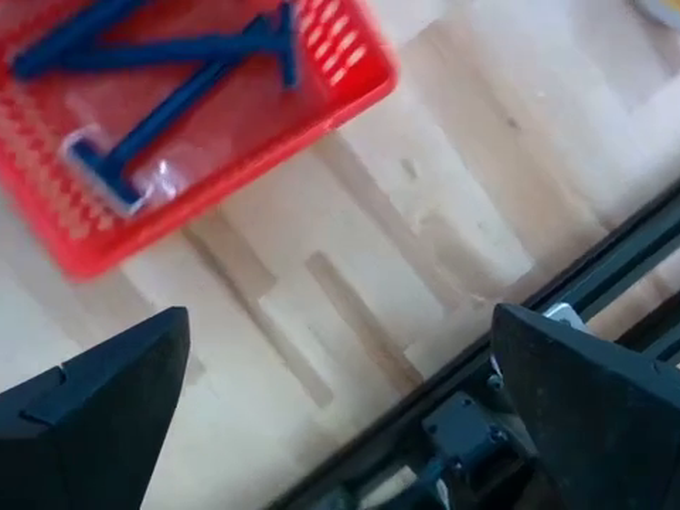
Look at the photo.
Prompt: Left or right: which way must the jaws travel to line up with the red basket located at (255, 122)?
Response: left

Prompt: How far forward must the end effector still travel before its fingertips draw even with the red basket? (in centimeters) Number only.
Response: 14.2

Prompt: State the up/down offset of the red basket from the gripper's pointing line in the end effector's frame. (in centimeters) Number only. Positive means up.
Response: +3.6

